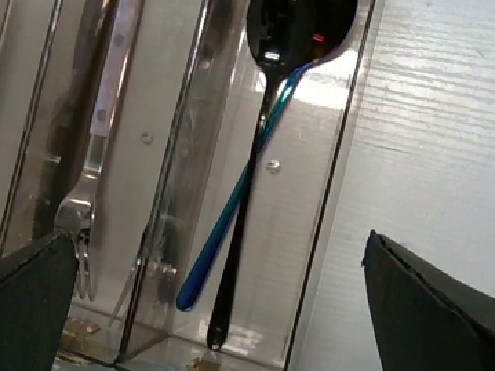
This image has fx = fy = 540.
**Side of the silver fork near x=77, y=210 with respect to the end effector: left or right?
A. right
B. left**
B

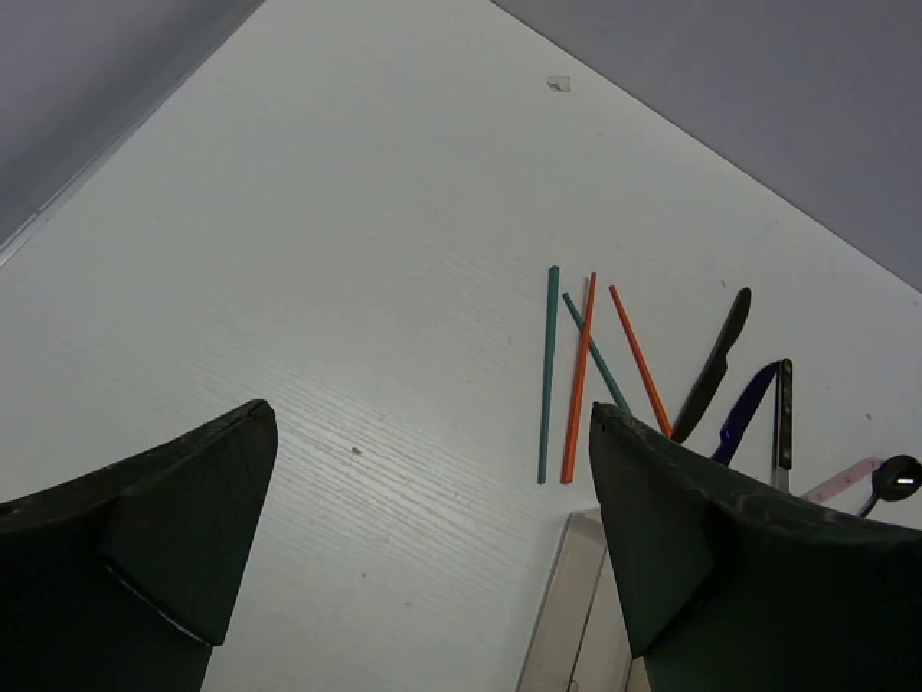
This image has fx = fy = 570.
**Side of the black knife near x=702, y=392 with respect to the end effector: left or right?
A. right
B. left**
A

